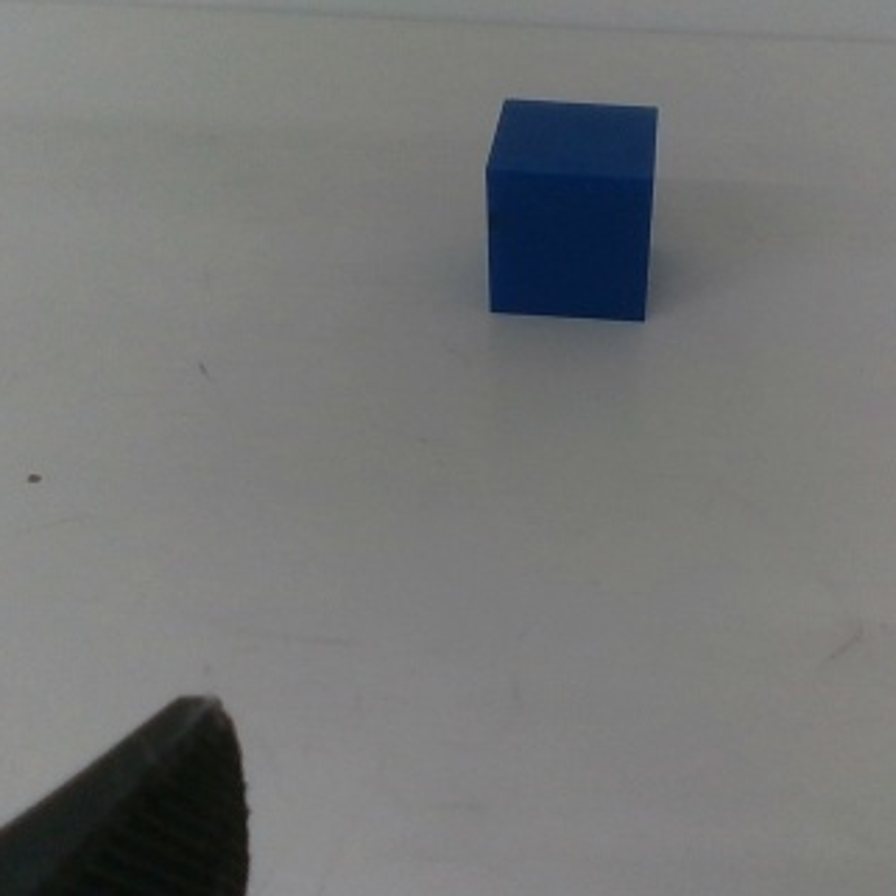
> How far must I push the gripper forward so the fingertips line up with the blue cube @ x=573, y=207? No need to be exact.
The blue cube @ x=573, y=207 is 29 centimeters ahead.
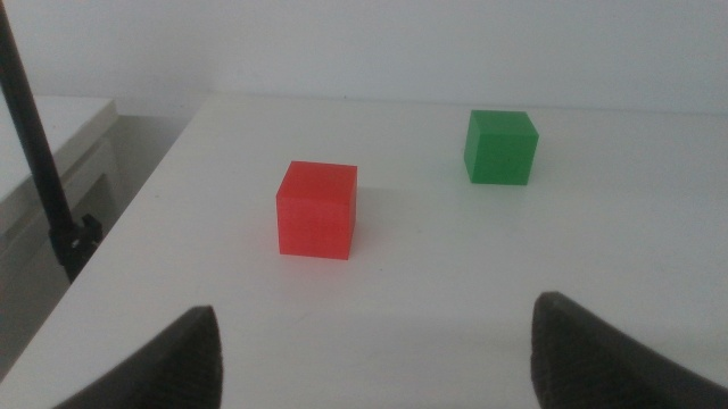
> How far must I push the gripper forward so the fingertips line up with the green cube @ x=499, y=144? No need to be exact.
The green cube @ x=499, y=144 is 34 centimeters ahead.
